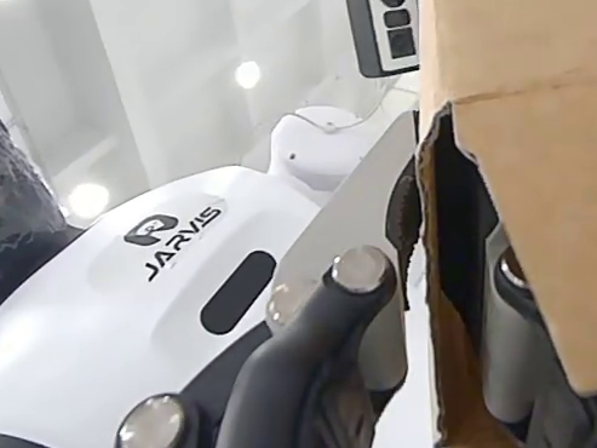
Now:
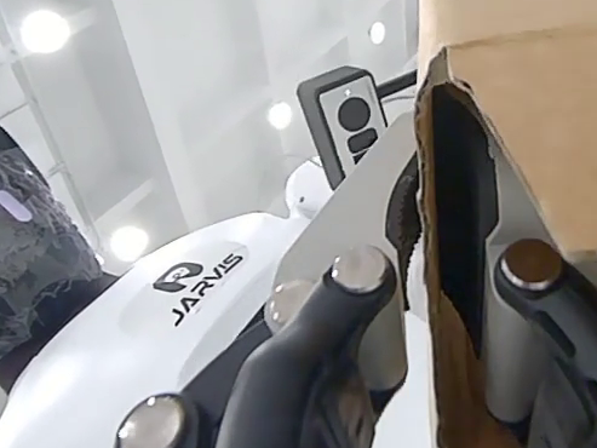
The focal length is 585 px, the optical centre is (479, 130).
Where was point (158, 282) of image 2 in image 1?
[129, 235]
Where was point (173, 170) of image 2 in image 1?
[137, 127]
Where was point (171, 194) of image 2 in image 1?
[133, 152]
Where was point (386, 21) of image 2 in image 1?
out of view
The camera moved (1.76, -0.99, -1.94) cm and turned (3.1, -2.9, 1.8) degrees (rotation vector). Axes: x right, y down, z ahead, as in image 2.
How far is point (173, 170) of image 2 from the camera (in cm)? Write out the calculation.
In image 1: (137, 127)
Lens distortion: small
With the camera's turn undone = (137, 127) rotated by (-3.1, 2.9, -1.8) degrees = (176, 168)
Disparity in x = 176 - 173 = 3 px, too small to triangulate
Estimated depth ≈ 367.0 cm
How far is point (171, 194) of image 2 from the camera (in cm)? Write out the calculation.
In image 1: (133, 152)
Lens distortion: small
With the camera's turn undone = (133, 152) rotated by (-3.1, 2.9, -1.8) degrees = (172, 193)
Disparity in x = 172 - 171 = 1 px, too small to triangulate
Estimated depth ≈ 371.2 cm
